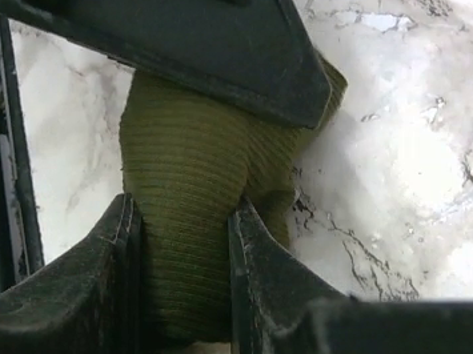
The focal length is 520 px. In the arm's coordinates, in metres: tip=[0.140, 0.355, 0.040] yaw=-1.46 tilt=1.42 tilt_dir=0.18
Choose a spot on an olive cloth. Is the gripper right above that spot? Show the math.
Olive cloth: pixel (196, 153)
Where the gripper would land: (190, 209)
Error right in the image ≈ 0.013 m
Error up in the image ≈ 0.004 m
Image right, in the arm's axes = (cos(yaw), sin(yaw)) = (cos(-1.46), sin(-1.46)) = (0.111, -0.994)
Image up, in the arm's axes = (-sin(yaw), cos(yaw)) = (0.994, 0.111)
Move = error right × image right + error up × image up = 0.013 × (0.111, -0.994) + 0.004 × (0.994, 0.111) = (0.005, -0.012) m
New position = tip + move = (0.140, 0.355) + (0.005, -0.012) = (0.145, 0.343) m
Distance to move = √(0.005² + (-0.012)²) = 0.013 m
Lined up (within 0.02 m)? 0.013 < 0.02, so yes
